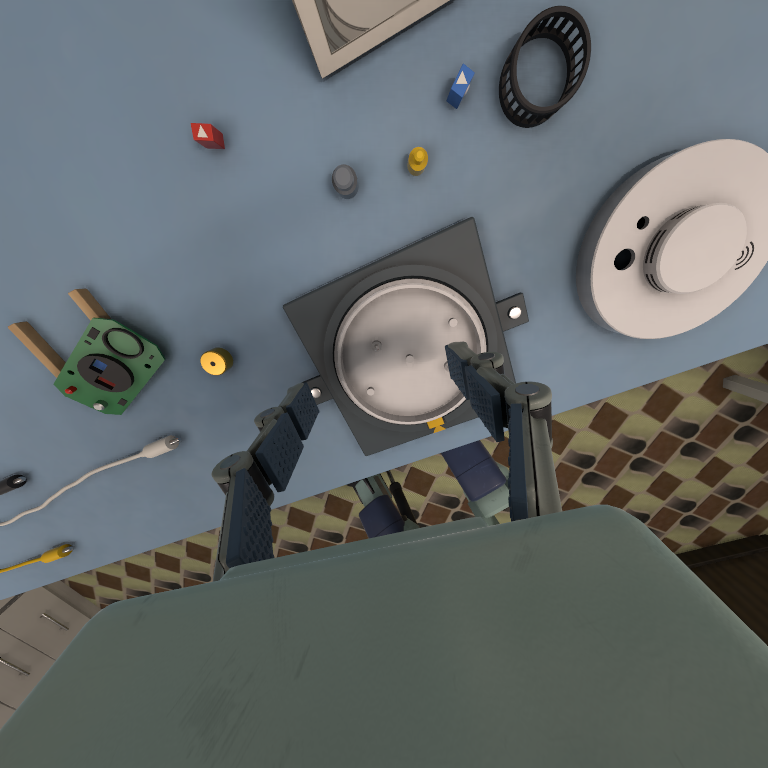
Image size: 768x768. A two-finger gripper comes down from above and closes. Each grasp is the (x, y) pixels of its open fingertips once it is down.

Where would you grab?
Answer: [[501, 26], [568, 125]]

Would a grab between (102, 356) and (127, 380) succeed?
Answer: No

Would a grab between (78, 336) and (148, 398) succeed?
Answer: Yes

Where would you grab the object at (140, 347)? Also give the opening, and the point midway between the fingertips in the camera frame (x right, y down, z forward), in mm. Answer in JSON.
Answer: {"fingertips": [[73, 338], [153, 397]], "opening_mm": 71, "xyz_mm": [-228, -12, 231]}

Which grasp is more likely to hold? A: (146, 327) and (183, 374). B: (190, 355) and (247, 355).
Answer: B

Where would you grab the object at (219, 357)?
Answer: [[202, 336], [236, 380]]

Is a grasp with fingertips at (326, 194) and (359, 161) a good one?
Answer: Yes

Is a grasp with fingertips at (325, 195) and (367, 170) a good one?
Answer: Yes

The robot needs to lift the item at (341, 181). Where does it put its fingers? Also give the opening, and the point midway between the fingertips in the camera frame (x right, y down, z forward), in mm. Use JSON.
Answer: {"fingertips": [[322, 200], [372, 168]], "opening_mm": 38, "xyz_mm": [-24, -131, 179]}

